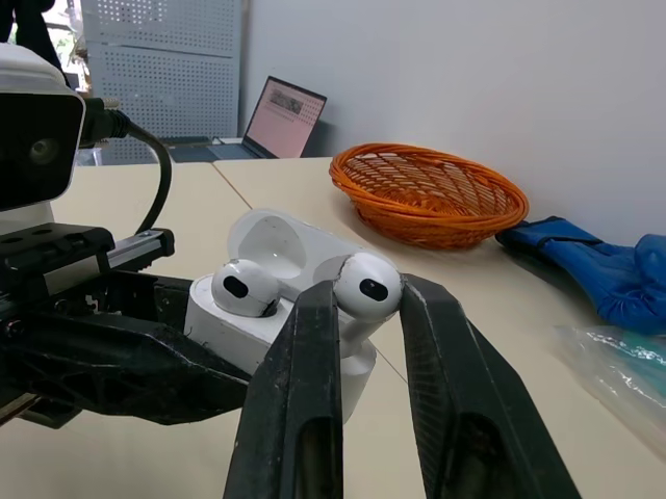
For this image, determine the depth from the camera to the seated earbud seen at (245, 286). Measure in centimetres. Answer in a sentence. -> The z-distance from the camera to the seated earbud seen at (245, 286) is 11.5 cm.
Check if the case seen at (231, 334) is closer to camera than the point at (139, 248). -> yes
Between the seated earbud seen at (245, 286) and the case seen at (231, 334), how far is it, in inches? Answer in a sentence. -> The straight-line distance between the case seen at (231, 334) and the seated earbud seen at (245, 286) is 0.5 in.
